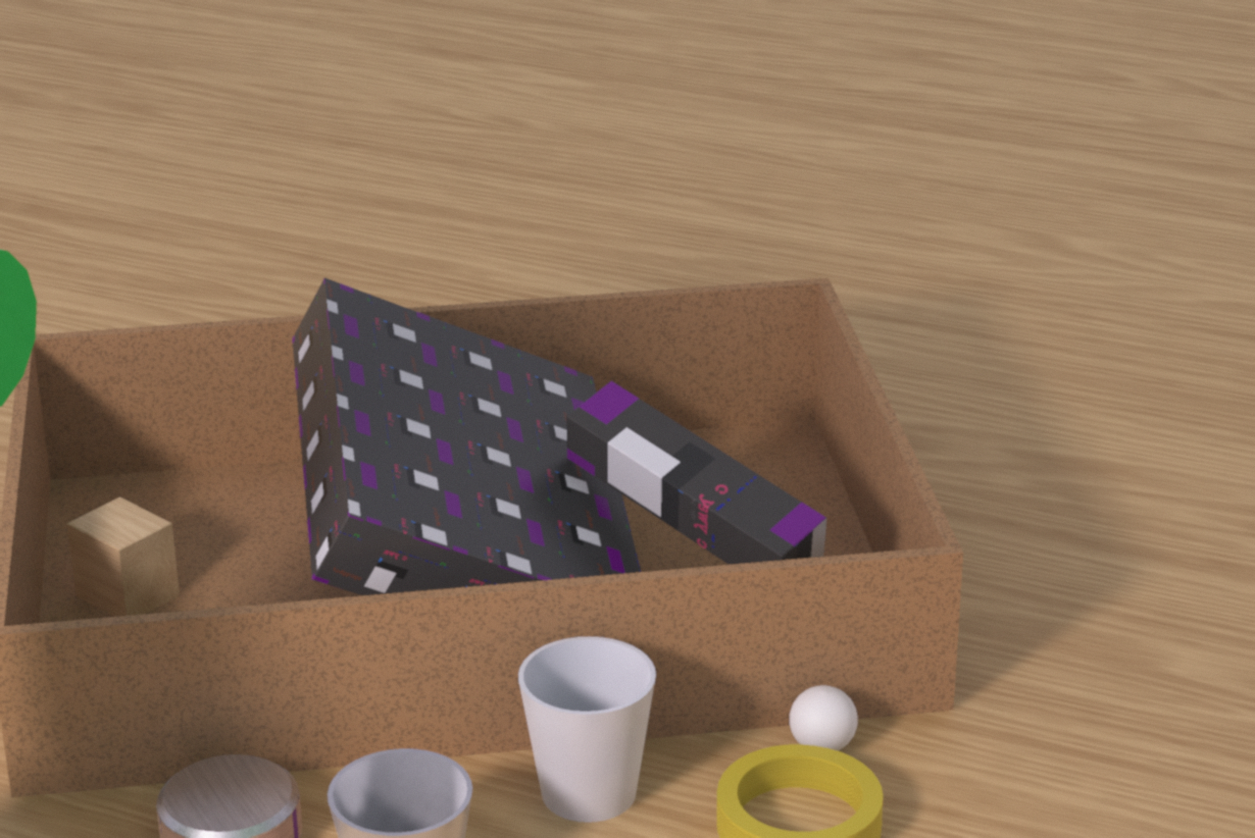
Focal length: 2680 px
distance from camera to pixel (617, 618)?
(A) 314 centimetres
(B) 167 centimetres
B
distance from camera to the ball at (824, 717)?
(A) 82 centimetres
(B) 167 centimetres
B
distance from camera to pixel (1123, 756)?
(A) 689 centimetres
(B) 170 centimetres
(C) 342 centimetres
(D) 1390 centimetres
B
distance from camera to the cup at (587, 744)?
(A) 160 centimetres
(B) 265 centimetres
(C) 439 centimetres
A
